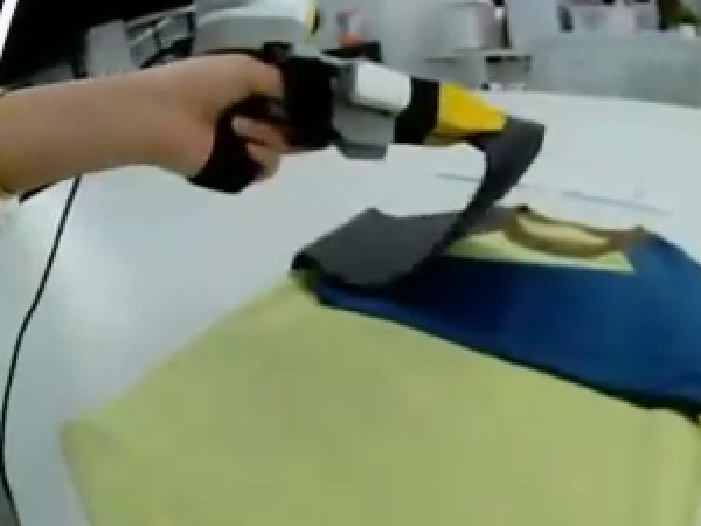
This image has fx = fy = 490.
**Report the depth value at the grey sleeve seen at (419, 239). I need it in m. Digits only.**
0.45

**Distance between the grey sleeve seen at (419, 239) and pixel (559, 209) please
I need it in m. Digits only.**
0.15

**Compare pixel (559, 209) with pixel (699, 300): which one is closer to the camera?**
pixel (699, 300)

